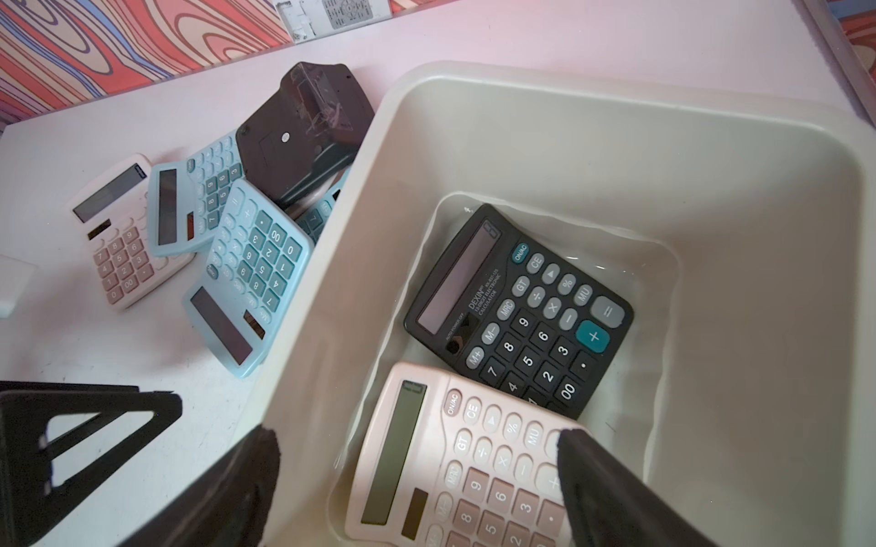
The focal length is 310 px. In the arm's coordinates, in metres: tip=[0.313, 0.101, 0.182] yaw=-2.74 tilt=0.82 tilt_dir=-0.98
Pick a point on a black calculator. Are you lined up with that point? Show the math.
Black calculator: pixel (522, 307)
Going straight down, the gripper lands at: (461, 414)
Error right in the picture ≈ 0.049 m
Error up in the picture ≈ 0.073 m
Picture right, in the arm's axes = (cos(yaw), sin(yaw)) = (cos(-2.74), sin(-2.74)) = (-0.920, -0.391)
Picture up, in the arm's axes = (-sin(yaw), cos(yaw)) = (0.391, -0.920)
Move = error right * picture right + error up * picture up = 0.049 * (-0.920, -0.391) + 0.073 * (0.391, -0.920) = (-0.017, -0.086) m
Target = tip + move = (0.313, 0.101) + (-0.017, -0.086) = (0.296, 0.015) m
Distance to move = sqrt((-0.017)^2 + (-0.086)^2) = 0.088 m
Lined up (within 0.02 m)? 0.088 >= 0.02, so no
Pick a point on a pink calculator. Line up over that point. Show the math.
Pink calculator: pixel (454, 474)
Going straight down, the gripper lands at: (461, 414)
Error right in the picture ≈ -0.007 m
Error up in the picture ≈ -0.036 m
Picture right, in the arm's axes = (cos(yaw), sin(yaw)) = (cos(-2.74), sin(-2.74)) = (-0.920, -0.391)
Picture up, in the arm's axes = (-sin(yaw), cos(yaw)) = (0.391, -0.920)
Move = error right * picture right + error up * picture up = -0.007 * (-0.920, -0.391) + (-0.036) * (0.391, -0.920) = (-0.008, 0.036) m
Target = tip + move = (0.313, 0.101) + (-0.008, 0.036) = (0.305, 0.137) m
Distance to move = sqrt((-0.008)^2 + 0.036^2) = 0.037 m
Lined up before moving (within 0.02 m)? 0.037 >= 0.02, so no
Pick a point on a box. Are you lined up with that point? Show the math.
Box: pixel (711, 236)
Going straight down, the gripper lands at: (461, 414)
Error right in the picture ≈ 0.154 m
Error up in the picture ≈ 0.096 m
Picture right, in the arm's axes = (cos(yaw), sin(yaw)) = (cos(-2.74), sin(-2.74)) = (-0.920, -0.391)
Picture up, in the arm's axes = (-sin(yaw), cos(yaw)) = (0.391, -0.920)
Move = error right * picture right + error up * picture up = 0.154 * (-0.920, -0.391) + 0.096 * (0.391, -0.920) = (-0.104, -0.149) m
Target = tip + move = (0.313, 0.101) + (-0.104, -0.149) = (0.209, -0.048) m
Distance to move = sqrt((-0.104)^2 + (-0.149)^2) = 0.182 m
Lined up (within 0.02 m)? 0.182 >= 0.02, so no
